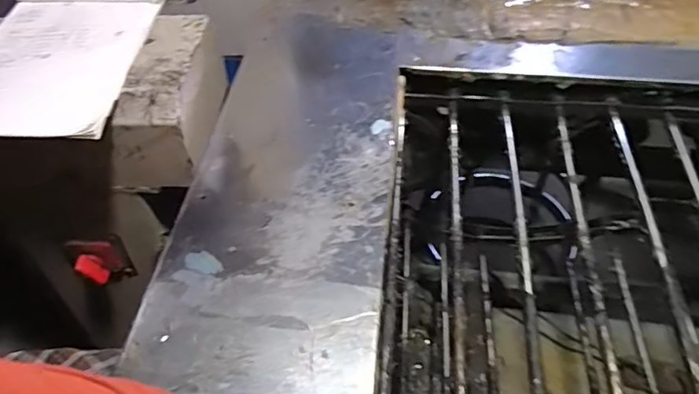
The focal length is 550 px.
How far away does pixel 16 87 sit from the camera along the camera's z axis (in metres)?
0.555

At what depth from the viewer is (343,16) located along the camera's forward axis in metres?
0.780

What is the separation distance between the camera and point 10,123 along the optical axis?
51.6 cm

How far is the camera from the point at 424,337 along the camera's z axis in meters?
0.925

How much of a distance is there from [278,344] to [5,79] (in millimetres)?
410

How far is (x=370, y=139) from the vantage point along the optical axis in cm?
60.2

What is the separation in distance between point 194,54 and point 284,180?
7.25 inches

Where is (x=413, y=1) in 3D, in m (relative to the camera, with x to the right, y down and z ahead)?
(0.094, -0.290, 0.811)

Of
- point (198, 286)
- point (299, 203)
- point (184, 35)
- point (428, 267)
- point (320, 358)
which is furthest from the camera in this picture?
point (428, 267)

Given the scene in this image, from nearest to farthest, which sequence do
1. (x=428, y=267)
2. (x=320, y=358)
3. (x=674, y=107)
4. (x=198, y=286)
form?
1. (x=320, y=358)
2. (x=198, y=286)
3. (x=674, y=107)
4. (x=428, y=267)

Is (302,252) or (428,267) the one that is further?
(428,267)

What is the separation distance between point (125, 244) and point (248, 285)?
298 millimetres

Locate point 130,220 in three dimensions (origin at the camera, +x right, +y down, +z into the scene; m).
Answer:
(-0.277, 0.030, 0.683)

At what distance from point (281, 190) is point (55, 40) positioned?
1.070 ft

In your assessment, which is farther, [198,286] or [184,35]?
[184,35]

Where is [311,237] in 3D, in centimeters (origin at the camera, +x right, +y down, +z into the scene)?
(-3.6, 3.7, 51.2)

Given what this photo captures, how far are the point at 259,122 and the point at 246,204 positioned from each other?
0.127 meters

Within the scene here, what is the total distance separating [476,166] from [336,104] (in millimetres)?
355

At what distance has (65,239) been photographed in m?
0.692

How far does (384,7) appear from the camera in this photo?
2.619 ft

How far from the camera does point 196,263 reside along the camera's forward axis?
19.66 inches

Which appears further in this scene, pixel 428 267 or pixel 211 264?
pixel 428 267

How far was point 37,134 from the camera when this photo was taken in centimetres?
50.9
